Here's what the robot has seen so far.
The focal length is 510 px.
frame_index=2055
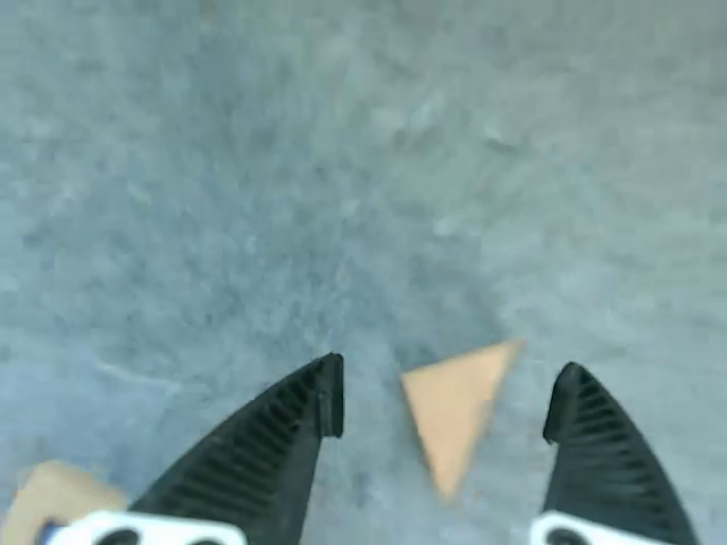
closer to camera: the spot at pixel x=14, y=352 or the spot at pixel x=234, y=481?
The spot at pixel x=234, y=481.
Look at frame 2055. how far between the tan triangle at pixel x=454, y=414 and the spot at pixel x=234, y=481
8.1 centimeters.
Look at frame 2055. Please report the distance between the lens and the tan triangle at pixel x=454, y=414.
14.8 centimeters.
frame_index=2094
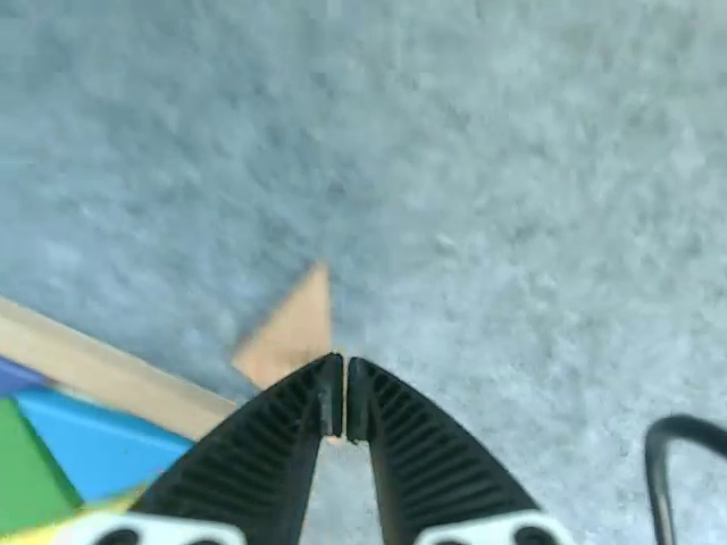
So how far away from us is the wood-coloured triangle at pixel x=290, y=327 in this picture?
13.2 centimeters.
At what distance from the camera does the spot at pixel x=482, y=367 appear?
13.6 centimeters.
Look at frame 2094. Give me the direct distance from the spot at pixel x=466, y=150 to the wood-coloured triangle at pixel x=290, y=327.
6.3 centimeters.
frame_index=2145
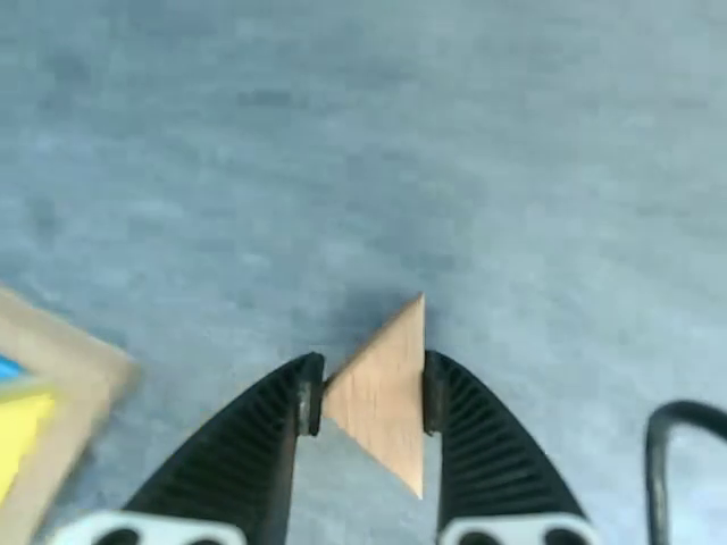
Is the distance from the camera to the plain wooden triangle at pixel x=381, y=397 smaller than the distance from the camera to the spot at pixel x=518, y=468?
No.
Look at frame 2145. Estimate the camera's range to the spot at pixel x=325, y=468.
14.7 centimeters.
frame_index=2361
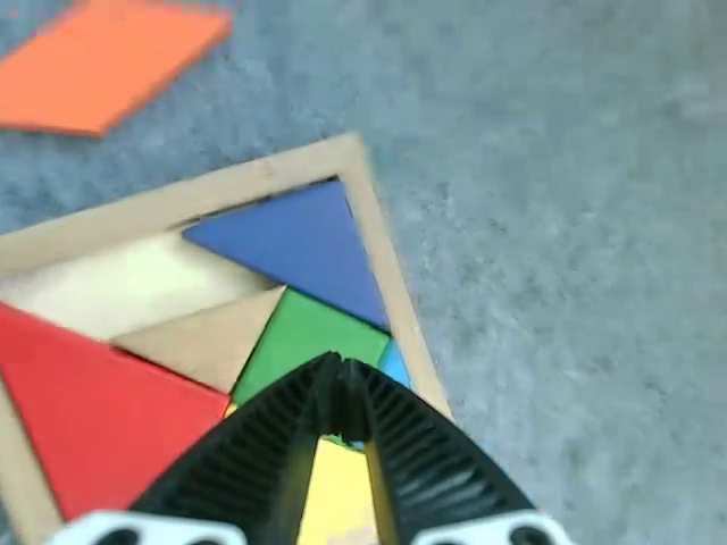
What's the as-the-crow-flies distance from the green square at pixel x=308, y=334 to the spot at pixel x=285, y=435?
6.1 centimeters.
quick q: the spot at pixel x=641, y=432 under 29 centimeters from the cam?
Yes.
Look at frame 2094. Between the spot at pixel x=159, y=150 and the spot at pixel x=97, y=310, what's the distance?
4.4 centimeters.
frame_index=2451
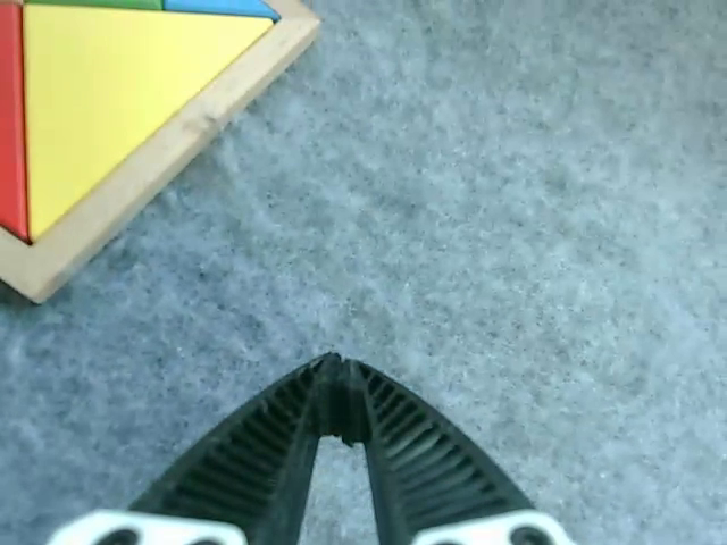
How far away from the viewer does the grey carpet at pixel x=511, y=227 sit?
17.6 centimeters.
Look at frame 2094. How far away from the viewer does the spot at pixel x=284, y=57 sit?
12.0 centimeters.
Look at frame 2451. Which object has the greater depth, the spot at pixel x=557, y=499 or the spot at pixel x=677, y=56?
The spot at pixel x=677, y=56.
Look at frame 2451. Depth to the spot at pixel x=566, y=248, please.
18.0 centimeters.
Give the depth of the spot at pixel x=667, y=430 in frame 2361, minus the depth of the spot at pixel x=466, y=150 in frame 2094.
8.2 centimeters.
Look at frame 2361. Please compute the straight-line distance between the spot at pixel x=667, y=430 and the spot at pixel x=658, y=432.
0.5 centimeters.
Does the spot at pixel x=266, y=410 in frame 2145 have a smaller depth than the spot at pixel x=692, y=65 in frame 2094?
Yes.
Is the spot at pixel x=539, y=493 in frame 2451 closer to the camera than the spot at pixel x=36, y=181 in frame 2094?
No.
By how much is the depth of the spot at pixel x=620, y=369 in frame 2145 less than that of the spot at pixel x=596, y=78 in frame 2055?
2.9 centimeters.
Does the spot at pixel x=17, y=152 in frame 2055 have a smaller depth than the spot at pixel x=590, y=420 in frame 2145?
No.
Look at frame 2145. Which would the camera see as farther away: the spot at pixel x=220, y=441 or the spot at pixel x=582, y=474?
The spot at pixel x=582, y=474.
